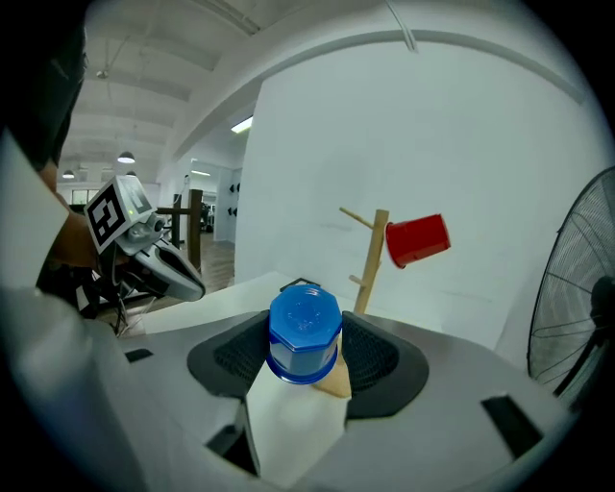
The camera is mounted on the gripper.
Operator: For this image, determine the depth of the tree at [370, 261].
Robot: About 225 millimeters.
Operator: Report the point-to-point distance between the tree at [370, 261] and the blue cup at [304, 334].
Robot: About 183 millimeters.
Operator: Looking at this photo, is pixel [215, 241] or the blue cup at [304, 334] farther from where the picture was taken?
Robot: Pixel [215, 241].
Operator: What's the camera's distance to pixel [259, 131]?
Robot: About 782 millimeters.
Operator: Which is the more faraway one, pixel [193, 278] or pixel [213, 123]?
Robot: Pixel [213, 123].
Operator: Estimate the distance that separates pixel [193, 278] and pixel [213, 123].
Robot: About 2251 millimeters.
